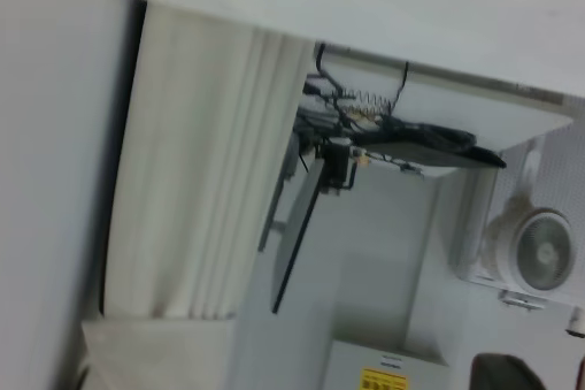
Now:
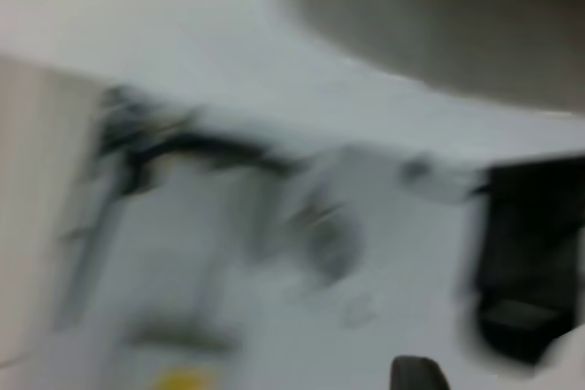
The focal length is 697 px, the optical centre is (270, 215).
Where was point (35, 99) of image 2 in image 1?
[245, 62]
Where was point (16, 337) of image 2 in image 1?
[224, 294]
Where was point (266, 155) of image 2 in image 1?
[468, 148]
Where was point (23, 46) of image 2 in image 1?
[237, 2]
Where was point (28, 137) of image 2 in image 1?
[238, 99]
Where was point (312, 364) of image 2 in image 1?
hidden
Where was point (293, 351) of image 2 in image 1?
hidden
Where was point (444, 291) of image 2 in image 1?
out of view
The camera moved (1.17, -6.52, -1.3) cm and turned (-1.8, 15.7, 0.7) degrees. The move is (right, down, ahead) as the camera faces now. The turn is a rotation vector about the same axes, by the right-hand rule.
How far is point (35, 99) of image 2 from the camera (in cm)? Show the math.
Same point in image 1: (245, 62)
Lens distortion: small
Without the rotation = (245, 62) rotated by (1.8, -15.7, -0.7) degrees = (44, 32)
Parallax in y = 32 - 99 = -67 px
Pixels from centre = 32 - 215 = -183 px
Depth = (focal length * move down - pixels from centre * move ahead) / parallax = (697 * (-6.52) - (-183) * (-1.3)) / (-67) = (-4544.44 - 237.9) / (-67) = -4782.34 / (-67) = 71.4 cm
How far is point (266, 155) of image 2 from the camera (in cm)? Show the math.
Same point in image 1: (468, 148)
Lens distortion: small
Without the rotation = (468, 148) rotated by (1.8, -15.7, -0.7) degrees = (271, 127)
Parallax in y = 127 - 155 = -28 px
Pixels from centre = 127 - 215 = -88 px
Depth = (focal length * move down - pixels from centre * move ahead) / parallax = (697 * (-6.52) - (-88) * (-1.3)) / (-28) = (-4544.44 - 114.4) / (-28) = -4658.84 / (-28) = 166.4 cm
